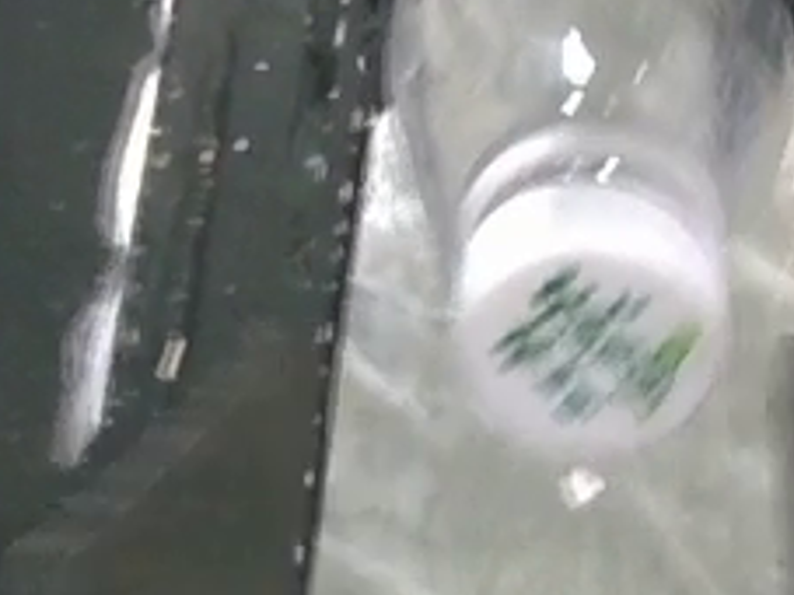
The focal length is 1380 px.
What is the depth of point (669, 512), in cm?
38.6
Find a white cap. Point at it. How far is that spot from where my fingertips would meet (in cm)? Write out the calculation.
Where the fingertips would meet: at (539, 373), depth ≈ 14.9 cm
White cap: at (589, 288), depth ≈ 14.3 cm
Forward = object depth − fingertip depth = 14.3 − 14.9 = -0.6 cm
Right of the fingertips ≈ 0.5 cm
Down from the fingertips ≈ -1.0 cm
Total distance = √(forward² + right² + down²) = √((-0.6)² + 0.5² + (-1.0)²) = 1.3 cm
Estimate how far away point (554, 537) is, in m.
0.384
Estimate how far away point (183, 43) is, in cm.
41.0
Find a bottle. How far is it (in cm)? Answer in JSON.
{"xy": [589, 61], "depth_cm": 16.9}
